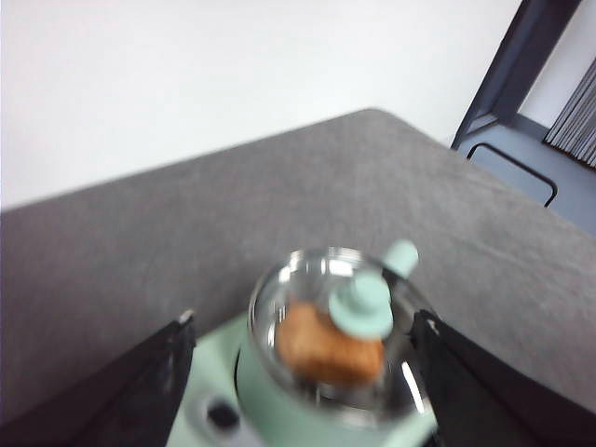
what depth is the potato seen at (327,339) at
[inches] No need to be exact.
13 in
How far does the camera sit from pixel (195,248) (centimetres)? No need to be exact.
54 cm
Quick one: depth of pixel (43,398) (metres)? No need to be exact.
0.37 m
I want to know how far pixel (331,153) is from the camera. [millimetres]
786 mm
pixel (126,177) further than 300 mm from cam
yes
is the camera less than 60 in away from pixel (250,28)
yes
